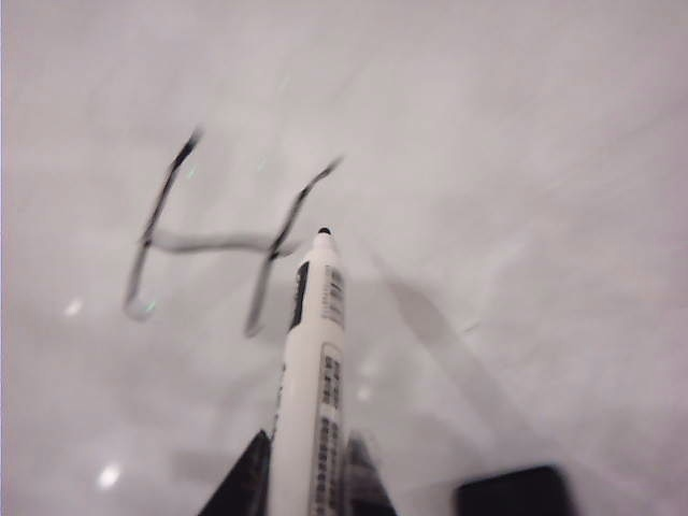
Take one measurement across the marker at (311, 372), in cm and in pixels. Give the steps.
True size ≈ 1.3 cm
Edges: (282, 371), (340, 373)
Apparent size = √((340 - 282)² + (373 - 371)²) = 58 px
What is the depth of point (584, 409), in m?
0.199
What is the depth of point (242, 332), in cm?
22.1
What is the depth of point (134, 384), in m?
0.245
